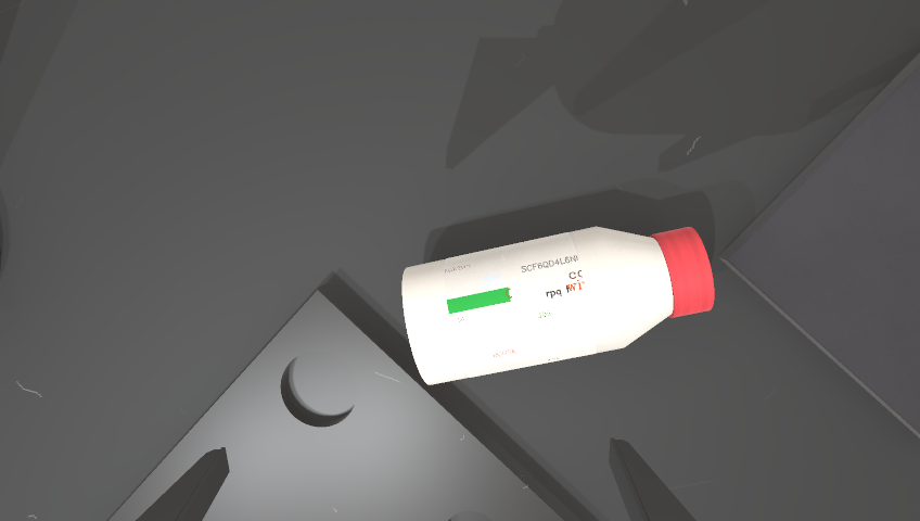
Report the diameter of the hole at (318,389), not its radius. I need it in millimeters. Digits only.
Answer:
32
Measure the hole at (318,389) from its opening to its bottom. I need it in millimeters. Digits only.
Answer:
6
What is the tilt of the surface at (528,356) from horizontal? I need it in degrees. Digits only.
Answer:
44
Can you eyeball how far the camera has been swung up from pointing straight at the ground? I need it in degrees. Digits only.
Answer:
9
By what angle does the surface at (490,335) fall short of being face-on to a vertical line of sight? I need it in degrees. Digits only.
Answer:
10
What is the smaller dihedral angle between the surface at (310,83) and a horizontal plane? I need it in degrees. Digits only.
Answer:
0
